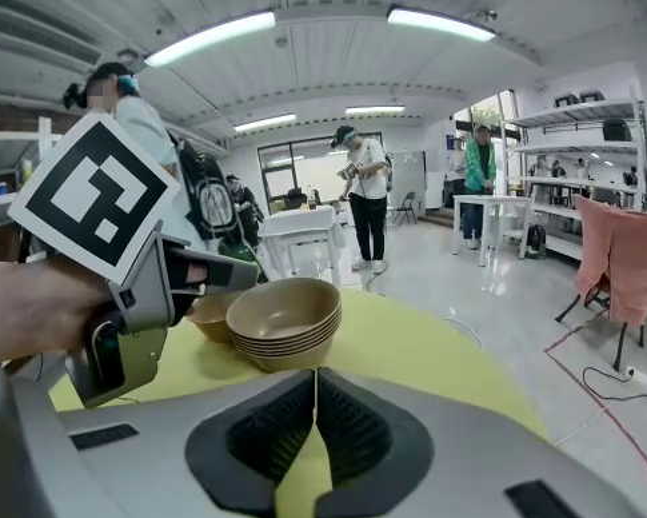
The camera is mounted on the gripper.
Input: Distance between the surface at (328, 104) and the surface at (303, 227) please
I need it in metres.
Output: 3.71 m
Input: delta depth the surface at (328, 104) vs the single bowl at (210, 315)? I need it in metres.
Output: 3.50 m
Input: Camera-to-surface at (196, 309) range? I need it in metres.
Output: 0.27 m
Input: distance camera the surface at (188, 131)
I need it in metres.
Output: 2.96 m
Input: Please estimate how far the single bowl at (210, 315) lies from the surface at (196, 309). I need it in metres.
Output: 0.02 m
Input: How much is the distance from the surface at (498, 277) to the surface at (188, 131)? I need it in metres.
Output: 5.11 m
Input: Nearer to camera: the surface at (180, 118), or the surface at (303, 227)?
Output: the surface at (303, 227)
